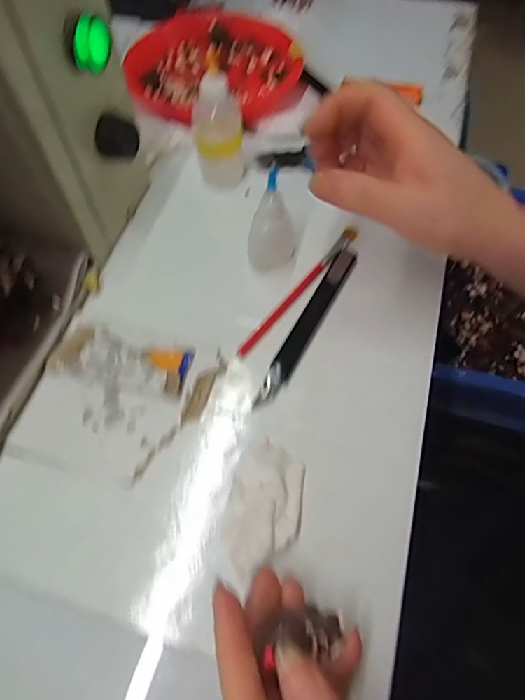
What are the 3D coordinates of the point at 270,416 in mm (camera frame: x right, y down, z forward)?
(5, 43, 311)

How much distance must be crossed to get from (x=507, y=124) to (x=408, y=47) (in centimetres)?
139.2

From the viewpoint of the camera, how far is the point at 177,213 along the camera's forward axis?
422 millimetres

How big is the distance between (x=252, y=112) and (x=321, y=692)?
452 mm

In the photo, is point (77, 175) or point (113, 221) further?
point (113, 221)

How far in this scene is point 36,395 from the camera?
30.9cm

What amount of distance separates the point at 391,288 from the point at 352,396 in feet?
0.315

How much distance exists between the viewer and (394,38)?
584 mm

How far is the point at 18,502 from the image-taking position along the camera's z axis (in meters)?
0.292

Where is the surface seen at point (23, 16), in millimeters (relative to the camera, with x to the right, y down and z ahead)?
(-118, -165, 225)

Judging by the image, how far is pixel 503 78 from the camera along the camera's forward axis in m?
1.662

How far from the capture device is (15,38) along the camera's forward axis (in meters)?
0.224

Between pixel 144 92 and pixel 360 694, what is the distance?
0.506 metres

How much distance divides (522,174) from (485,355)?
140.6 centimetres

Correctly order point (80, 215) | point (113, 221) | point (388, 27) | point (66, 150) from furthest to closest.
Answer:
point (388, 27) → point (113, 221) → point (80, 215) → point (66, 150)

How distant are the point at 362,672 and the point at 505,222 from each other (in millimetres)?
255

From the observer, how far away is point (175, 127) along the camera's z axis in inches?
16.81

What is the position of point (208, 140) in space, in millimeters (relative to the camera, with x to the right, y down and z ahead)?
(-43, -168, 372)

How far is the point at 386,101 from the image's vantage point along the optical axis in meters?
0.263

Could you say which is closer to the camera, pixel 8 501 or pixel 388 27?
pixel 8 501

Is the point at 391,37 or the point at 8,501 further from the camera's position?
the point at 391,37

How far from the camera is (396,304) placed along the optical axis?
1.173 ft

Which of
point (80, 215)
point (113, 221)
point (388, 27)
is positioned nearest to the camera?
point (80, 215)
